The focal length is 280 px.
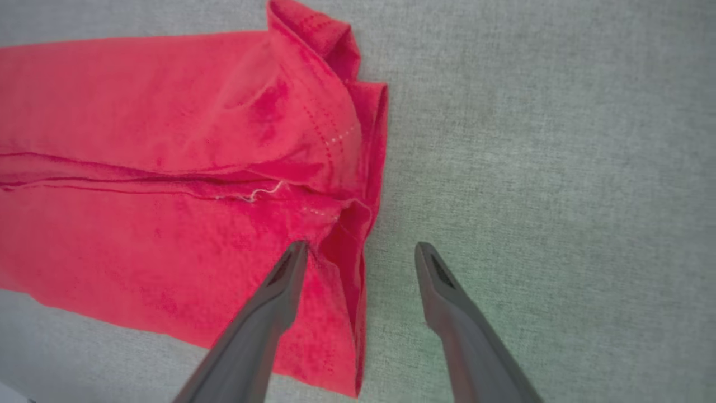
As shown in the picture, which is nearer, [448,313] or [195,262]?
[448,313]

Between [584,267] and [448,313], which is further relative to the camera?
[584,267]

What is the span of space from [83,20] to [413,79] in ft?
0.68

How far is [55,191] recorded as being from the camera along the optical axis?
14.5 centimetres

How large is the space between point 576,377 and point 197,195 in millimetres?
190

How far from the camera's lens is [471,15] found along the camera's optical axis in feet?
0.42

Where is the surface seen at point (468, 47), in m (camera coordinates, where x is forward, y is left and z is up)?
(0.128, -0.053, 0.072)

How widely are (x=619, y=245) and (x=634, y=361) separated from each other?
0.05 meters

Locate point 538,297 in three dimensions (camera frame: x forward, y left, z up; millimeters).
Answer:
(120, -81, -42)

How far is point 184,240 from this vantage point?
0.438ft

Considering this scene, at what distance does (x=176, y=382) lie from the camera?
14.9 centimetres

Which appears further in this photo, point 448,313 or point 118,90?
point 118,90

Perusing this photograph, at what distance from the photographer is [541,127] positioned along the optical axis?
0.12 metres

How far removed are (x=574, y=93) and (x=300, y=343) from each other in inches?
6.59

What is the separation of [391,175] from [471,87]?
0.06 metres

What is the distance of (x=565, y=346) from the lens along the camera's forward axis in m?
0.12

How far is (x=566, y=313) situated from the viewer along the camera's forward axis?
11.8 centimetres

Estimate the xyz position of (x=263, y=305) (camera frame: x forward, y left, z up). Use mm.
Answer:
(74, 25, -28)

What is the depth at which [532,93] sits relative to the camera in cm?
12.3

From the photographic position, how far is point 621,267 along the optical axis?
0.12m

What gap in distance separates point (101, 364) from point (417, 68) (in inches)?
9.67
